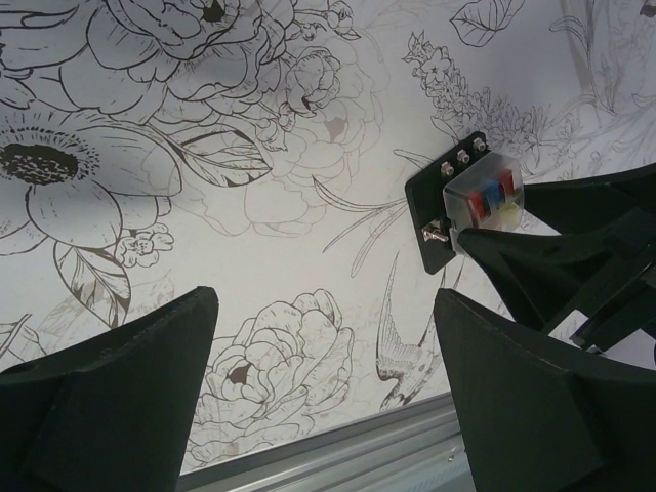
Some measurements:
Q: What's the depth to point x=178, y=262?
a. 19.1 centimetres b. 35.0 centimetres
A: a. 19.1 centimetres
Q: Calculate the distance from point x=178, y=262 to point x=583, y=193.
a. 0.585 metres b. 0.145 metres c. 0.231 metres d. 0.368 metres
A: c. 0.231 metres
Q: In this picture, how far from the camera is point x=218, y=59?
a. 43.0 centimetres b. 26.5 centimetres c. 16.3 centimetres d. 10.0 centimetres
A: c. 16.3 centimetres
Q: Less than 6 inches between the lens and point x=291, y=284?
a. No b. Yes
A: a. No
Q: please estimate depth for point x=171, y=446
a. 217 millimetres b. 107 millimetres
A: b. 107 millimetres
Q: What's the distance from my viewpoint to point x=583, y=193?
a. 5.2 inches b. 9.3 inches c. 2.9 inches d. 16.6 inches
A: b. 9.3 inches
